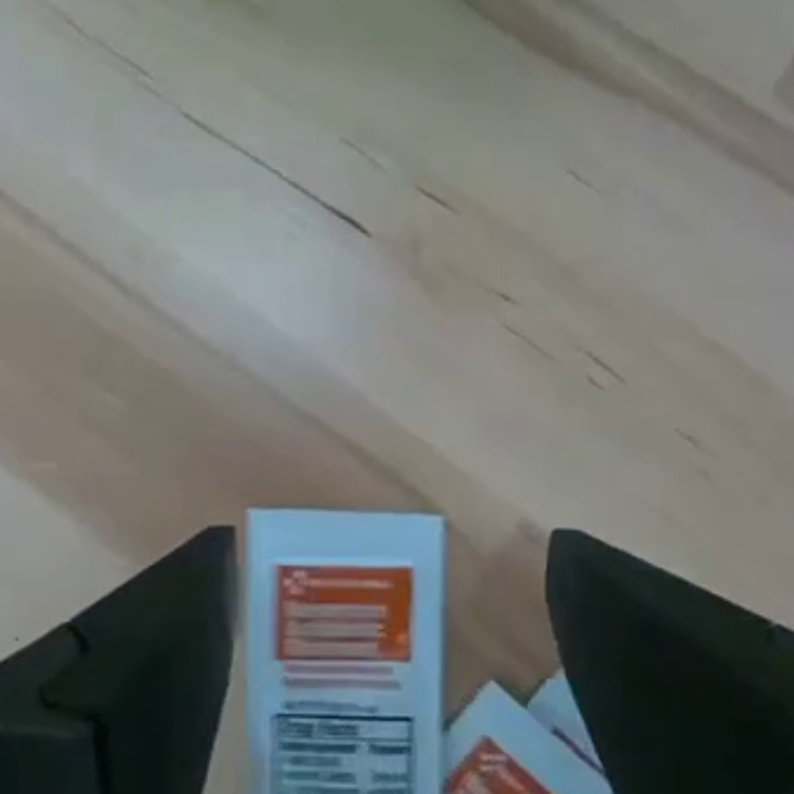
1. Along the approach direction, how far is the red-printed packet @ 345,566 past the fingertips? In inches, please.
0.6 inches
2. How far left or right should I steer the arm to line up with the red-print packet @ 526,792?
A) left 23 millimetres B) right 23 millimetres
B) right 23 millimetres
